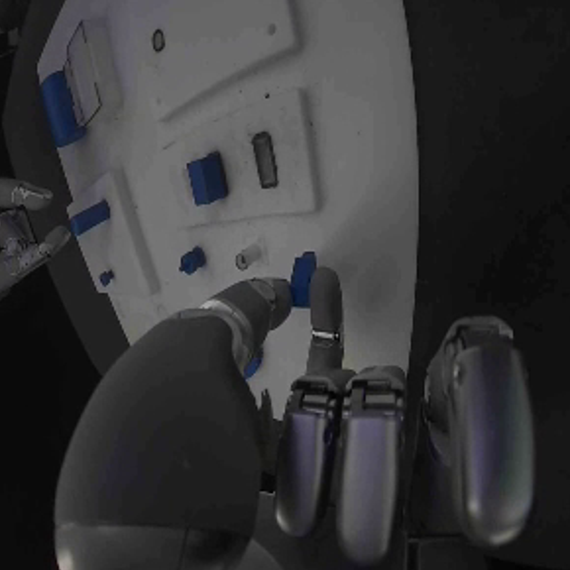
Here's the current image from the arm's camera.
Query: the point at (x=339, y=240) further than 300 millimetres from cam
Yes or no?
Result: no
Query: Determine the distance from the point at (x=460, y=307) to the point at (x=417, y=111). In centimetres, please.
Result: 8.6 centimetres
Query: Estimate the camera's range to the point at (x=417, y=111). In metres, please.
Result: 0.111 metres
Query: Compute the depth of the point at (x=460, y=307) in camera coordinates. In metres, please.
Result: 0.133 metres
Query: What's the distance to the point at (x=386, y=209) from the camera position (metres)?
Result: 0.131 metres
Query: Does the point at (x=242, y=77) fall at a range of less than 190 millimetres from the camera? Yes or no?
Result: yes
